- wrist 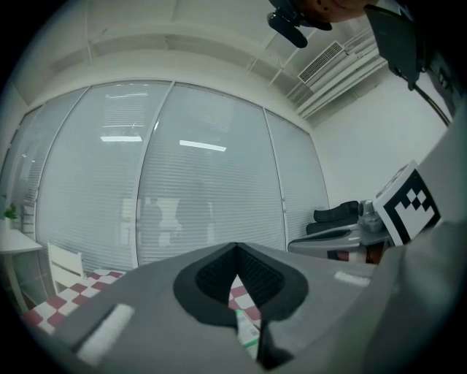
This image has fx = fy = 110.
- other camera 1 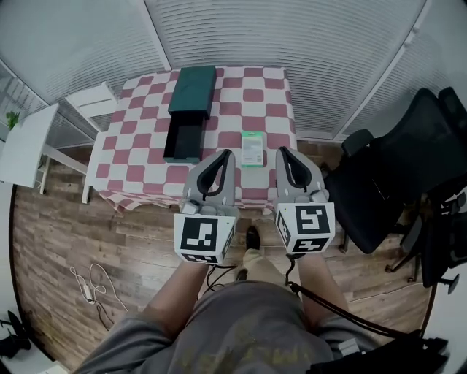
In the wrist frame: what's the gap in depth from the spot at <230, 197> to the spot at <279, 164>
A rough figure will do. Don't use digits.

Twenty-eight centimetres

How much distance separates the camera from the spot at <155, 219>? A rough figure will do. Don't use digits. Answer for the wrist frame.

Fifty-one centimetres

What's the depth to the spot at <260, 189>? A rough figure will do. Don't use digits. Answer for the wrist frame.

Eighty-four centimetres

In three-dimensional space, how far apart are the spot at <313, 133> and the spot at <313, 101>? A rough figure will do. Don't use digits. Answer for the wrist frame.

Sixty-one centimetres

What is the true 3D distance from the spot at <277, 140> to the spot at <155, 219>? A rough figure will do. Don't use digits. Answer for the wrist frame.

One hundred twenty-seven centimetres

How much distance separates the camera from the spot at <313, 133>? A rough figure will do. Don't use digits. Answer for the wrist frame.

One hundred seventy-two centimetres

